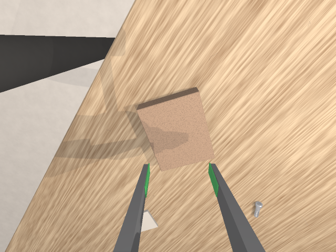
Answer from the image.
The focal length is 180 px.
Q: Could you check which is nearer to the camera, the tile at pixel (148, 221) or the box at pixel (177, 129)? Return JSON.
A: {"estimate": "box"}
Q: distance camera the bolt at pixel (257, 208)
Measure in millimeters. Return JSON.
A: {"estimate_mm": 345}
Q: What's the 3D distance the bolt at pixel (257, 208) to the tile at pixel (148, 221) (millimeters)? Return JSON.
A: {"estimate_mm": 216}
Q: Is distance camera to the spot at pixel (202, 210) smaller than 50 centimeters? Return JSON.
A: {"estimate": true}
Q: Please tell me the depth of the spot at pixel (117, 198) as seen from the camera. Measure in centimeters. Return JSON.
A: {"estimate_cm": 34.4}
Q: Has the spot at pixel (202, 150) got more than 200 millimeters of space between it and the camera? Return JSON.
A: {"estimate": true}
